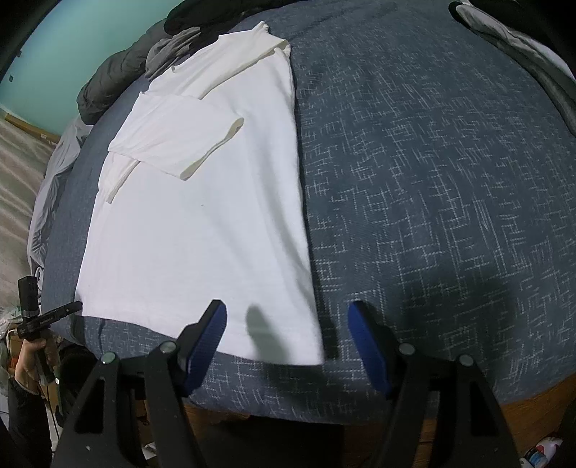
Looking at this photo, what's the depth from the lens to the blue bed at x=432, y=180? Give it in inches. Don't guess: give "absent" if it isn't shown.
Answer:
approx. 4.8 inches
